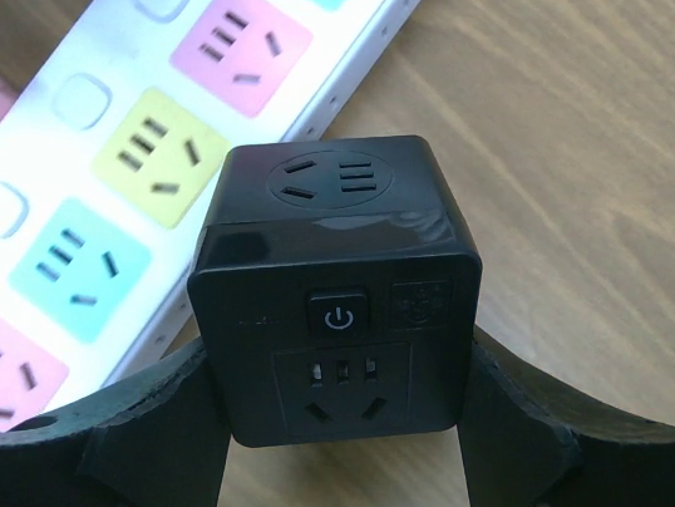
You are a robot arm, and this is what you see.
> closer one? the black cube adapter at pixel (336, 301) / the spot at (620, 54)
Answer in a sentence.
That would be the black cube adapter at pixel (336, 301).
> Please report the distance between the lens and the spot at (462, 142). Tell me briefly.
About 17.9 cm from the camera.
> From the camera, how far is the spot at (531, 310)? Tell me briefly.
17.3 cm or so.
> The spot at (610, 389) closer than 10 cm to the lens? Write 1 for yes and 0 for no.
0
> How much distance separates the camera from the spot at (522, 257)? Tell me briefly.
Roughly 17.4 cm from the viewpoint.
> does the spot at (511, 260) exceed 42 cm in distance from the camera
Write 1 for yes and 0 for no.
0
> For this image, is the spot at (338, 1) less than 10 cm away from the camera? Write 1 for yes and 0 for no.
0
> Length of the straight line joining the spot at (620, 54) and the spot at (610, 389)? Tell me briefly.
Looks like 12.2 cm.
